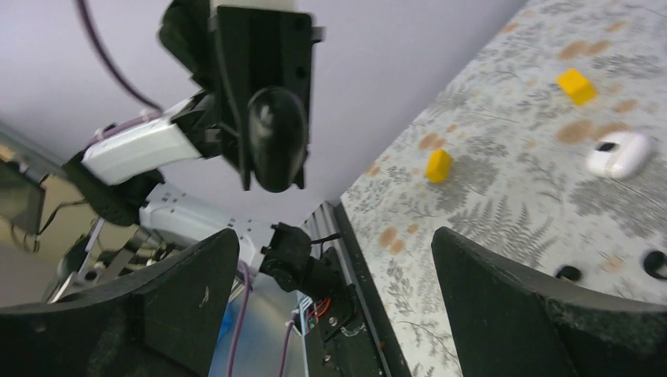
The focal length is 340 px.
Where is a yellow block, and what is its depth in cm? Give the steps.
Position in the image: (577, 86)
Opposite edges: (564, 72), (588, 100)
Apparent size = sqrt((588 - 564)^2 + (100 - 72)^2) = 37 px
Real size ≈ 5.0 cm
Distance from the camera = focal length * real size / apparent size = 340 * 5.0 / 37 = 45.9 cm
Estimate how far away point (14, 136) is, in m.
0.699
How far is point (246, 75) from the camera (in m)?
0.214
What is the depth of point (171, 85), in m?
0.714
